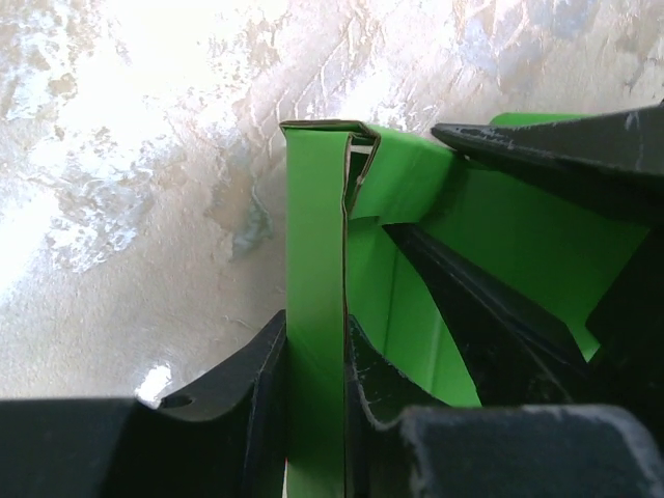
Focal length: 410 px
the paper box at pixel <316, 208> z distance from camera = 4 inches
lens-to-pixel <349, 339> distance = 4 inches
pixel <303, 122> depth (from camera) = 4 inches
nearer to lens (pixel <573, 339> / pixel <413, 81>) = Pixel <573, 339>
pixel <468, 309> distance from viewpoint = 4 inches
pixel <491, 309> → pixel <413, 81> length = 4 inches
